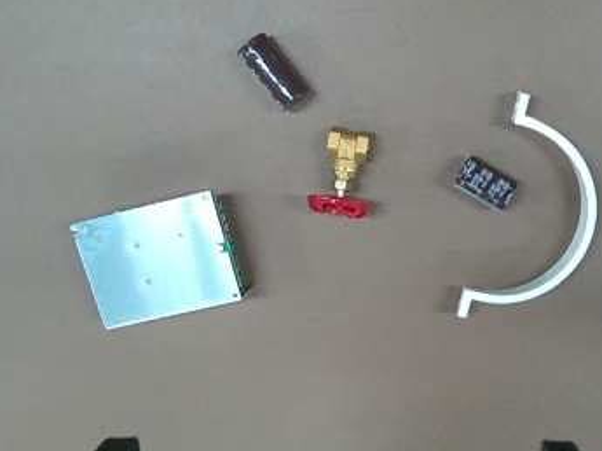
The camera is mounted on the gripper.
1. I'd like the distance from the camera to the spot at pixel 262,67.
56.5 cm
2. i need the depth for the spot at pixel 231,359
64.9 cm
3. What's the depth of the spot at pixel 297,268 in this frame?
62.0 cm
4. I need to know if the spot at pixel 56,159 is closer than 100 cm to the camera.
yes
